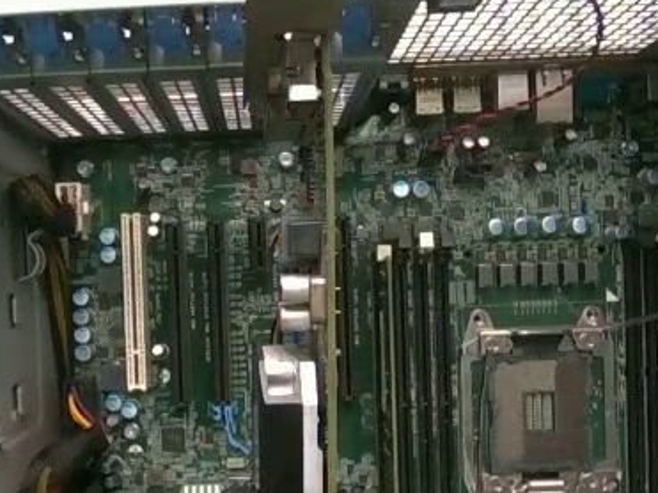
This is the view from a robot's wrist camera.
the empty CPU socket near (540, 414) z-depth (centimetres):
35.7
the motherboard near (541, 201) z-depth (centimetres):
36.5
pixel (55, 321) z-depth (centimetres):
33.1
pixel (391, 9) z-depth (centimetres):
23.6
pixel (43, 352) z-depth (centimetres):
31.8
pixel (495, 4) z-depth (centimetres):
26.5
